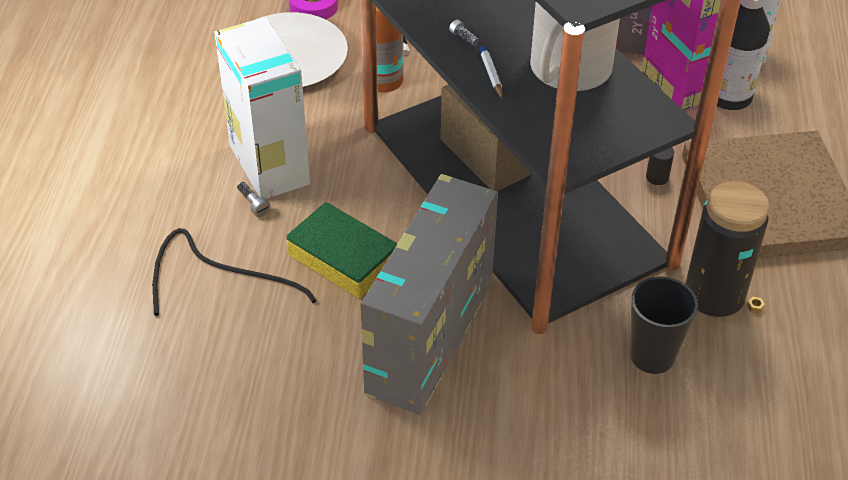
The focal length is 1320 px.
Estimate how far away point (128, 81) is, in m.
1.73
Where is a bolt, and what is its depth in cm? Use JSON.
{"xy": [463, 32], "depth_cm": 145.2}
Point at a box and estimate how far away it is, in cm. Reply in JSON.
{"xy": [428, 293], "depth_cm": 129.2}
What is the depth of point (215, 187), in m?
1.60
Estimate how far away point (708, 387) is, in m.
1.40
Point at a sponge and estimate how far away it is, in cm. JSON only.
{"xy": [340, 248], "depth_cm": 149.0}
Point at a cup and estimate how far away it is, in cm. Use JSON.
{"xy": [664, 308], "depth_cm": 141.1}
